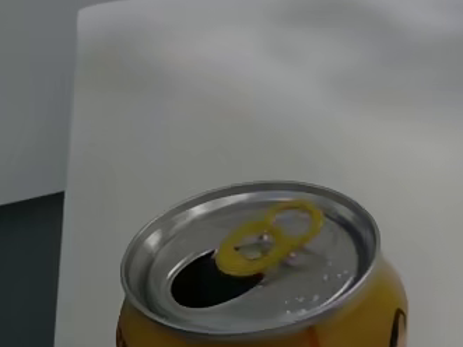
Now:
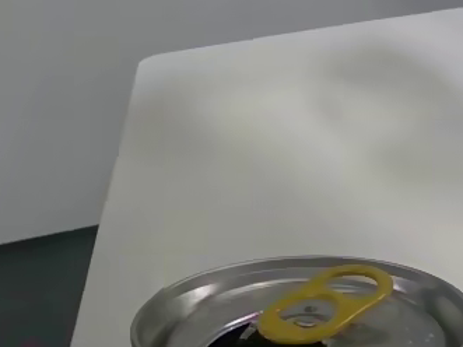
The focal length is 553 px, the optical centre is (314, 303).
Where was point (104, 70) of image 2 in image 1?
[32, 34]
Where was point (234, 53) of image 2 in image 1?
[177, 3]
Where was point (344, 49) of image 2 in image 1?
out of view
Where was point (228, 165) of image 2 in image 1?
[188, 98]
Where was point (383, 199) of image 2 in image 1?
[343, 118]
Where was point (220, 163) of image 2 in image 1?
[179, 96]
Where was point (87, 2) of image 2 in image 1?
out of view
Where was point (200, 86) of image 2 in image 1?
[147, 32]
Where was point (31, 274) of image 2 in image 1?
out of view
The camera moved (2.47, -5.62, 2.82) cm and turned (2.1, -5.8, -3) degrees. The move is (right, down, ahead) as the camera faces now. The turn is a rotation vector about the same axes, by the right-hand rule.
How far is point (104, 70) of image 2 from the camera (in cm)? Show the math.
Match in image 1: (32, 34)
Lens distortion: too large to triangulate
Depth by eye ≈ 173.1 cm
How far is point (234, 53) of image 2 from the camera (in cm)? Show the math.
Match in image 1: (177, 3)
Lens distortion: too large to triangulate
Depth by eye ≈ 90.0 cm
